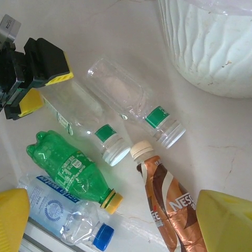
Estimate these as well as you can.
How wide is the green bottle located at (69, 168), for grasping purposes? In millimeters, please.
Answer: I'd estimate 54 mm.
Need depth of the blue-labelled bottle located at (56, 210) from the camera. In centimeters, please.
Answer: Approximately 29 cm.
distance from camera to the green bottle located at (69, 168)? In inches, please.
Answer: It's roughly 11 in from the lens.
